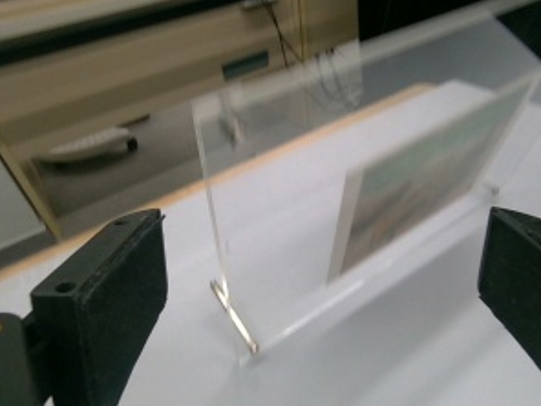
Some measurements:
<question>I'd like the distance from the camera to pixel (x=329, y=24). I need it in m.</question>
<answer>Roughly 1.663 m.</answer>
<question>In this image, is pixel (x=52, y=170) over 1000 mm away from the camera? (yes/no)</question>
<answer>yes</answer>
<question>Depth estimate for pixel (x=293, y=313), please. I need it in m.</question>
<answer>0.340 m or so.</answer>
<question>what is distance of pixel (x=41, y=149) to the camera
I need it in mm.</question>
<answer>Roughly 1302 mm from the viewpoint.</answer>
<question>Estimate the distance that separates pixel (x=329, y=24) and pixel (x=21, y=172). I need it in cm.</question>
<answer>That's roughly 129.2 cm.</answer>
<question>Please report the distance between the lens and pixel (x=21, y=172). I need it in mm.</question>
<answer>1285 mm from the camera.</answer>
